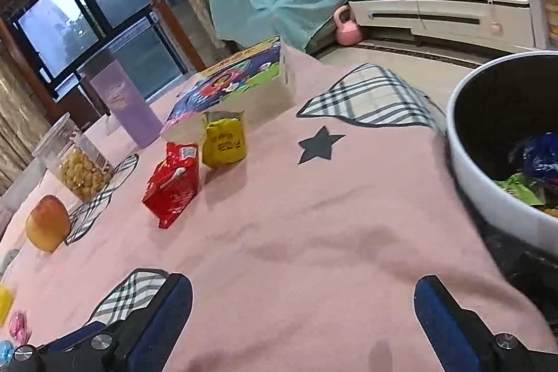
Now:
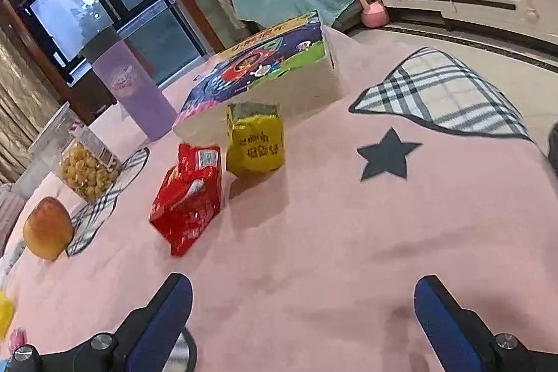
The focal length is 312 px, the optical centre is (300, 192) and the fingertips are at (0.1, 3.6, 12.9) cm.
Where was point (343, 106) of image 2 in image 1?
[292, 113]
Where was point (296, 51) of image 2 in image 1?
[259, 71]
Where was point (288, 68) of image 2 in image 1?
[251, 85]
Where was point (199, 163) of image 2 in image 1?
[182, 155]
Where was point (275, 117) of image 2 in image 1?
[238, 119]
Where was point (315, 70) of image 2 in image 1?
[271, 85]
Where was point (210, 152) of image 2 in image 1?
[190, 148]
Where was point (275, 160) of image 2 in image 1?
[238, 153]
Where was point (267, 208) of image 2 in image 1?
[231, 188]
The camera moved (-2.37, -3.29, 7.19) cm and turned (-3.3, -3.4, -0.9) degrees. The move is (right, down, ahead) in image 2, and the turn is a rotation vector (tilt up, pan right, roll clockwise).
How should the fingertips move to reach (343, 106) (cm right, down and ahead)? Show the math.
Match in image 1: (292, 113)
Lens distortion: small
Corrected for the turn = (292, 113) rotated by (3.3, 3.4, 0.9) degrees = (312, 94)
Disparity in x = 312 - 343 = -31 px
Pixels from centre = 312 - 300 = 12 px
Depth = (focal length * move right - pixels from centre * move ahead) / disparity = (312 * (-2.37) - 12 * 7.19) / (-31) = (-739.44 - 86.28) / (-31) = -825.72 / (-31) = 26.6 cm
Right of the camera ~ 3.8 cm
Down from the camera ~ -7.5 cm
From the fingertips = (right, down, depth) - fingertips = (3.8, -7.5, 26.6) - (0.1, 3.6, 12.9) = (3.7, -11.1, 13.7) cm
Would the fingertips close on that exact spot? no
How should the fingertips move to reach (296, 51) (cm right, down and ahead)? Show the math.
Match in image 1: (259, 71)
Lens distortion: too large to triangulate
Depth ~ 29.1 cm
Right of the camera ~ -0.4 cm
Down from the camera ~ -14.1 cm
From the fingertips = (right, down, depth) - fingertips = (-0.4, -14.1, 29.1) - (0.1, 3.6, 12.9) = (-0.5, -17.7, 16.2) cm
Would the fingertips close on that exact spot? no
